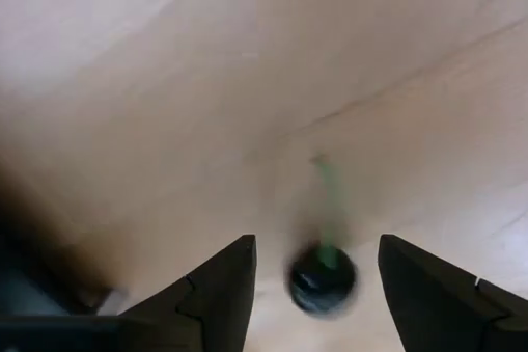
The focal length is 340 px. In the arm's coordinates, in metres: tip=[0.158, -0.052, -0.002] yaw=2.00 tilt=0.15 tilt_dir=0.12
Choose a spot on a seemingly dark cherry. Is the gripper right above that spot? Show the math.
Seemingly dark cherry: pixel (322, 279)
Spot straight below the gripper: (308, 231)
Error right in the picture ≈ 0.006 m
Error up in the picture ≈ -0.017 m
Picture right, in the arm's axes = (cos(yaw), sin(yaw)) = (cos(2.00), sin(2.00)) = (-0.416, 0.909)
Picture up, in the arm's axes = (-sin(yaw), cos(yaw)) = (-0.909, -0.416)
Move = error right × picture right + error up × picture up = 0.006 × (-0.416, 0.909) + (-0.017) × (-0.909, -0.416) = (0.013, 0.013) m
New position = tip + move = (0.158, -0.052) + (0.013, 0.013) = (0.171, -0.039) m
Length of the move = √(0.013² + 0.013²) = 0.018 m
Lined up (within 0.02 m)? 0.018 < 0.02, so yes
